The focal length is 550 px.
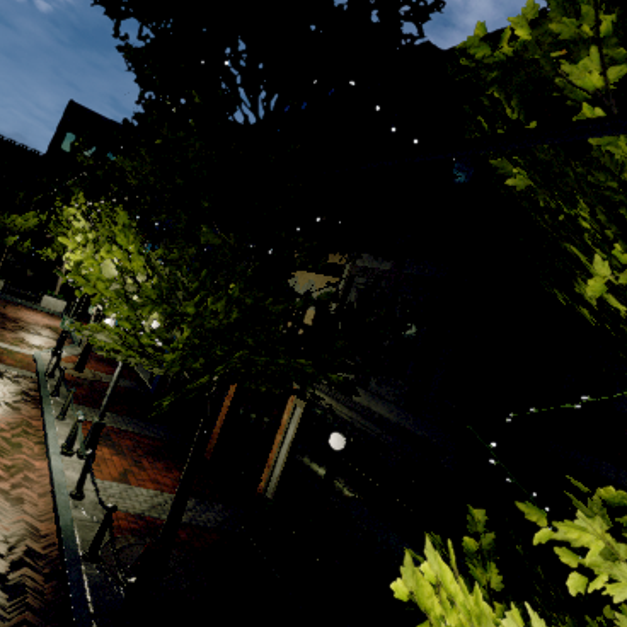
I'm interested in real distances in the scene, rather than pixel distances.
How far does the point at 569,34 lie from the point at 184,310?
5961mm

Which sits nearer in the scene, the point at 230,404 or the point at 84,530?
the point at 84,530

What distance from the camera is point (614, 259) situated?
242cm

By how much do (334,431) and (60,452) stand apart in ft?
19.8

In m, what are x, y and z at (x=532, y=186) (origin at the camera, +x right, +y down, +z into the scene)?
(1.02, -0.61, 2.59)

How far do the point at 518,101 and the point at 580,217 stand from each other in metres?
0.61

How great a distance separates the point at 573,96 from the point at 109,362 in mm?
23689

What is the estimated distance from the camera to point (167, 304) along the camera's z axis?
753 cm

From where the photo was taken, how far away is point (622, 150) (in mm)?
2200

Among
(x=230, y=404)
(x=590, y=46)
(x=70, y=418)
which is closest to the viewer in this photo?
(x=590, y=46)

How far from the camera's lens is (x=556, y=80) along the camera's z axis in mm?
2388

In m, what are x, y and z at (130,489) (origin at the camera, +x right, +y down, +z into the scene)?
(-3.92, 3.61, 11.91)

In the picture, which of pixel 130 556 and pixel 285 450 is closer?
pixel 130 556

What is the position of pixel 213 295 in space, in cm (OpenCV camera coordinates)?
(-136, -28, 724)

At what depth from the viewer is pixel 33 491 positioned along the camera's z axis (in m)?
10.4

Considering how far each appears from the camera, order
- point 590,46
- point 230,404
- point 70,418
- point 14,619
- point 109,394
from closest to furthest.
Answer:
point 590,46, point 14,619, point 109,394, point 70,418, point 230,404

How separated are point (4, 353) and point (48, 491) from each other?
1008 cm

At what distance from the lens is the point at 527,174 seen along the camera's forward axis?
252 cm

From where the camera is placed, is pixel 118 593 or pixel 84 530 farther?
pixel 84 530

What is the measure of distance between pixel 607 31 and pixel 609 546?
1958mm

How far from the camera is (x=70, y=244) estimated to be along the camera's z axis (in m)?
19.3

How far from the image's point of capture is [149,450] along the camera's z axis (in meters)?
14.8

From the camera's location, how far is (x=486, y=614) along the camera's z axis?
193 cm
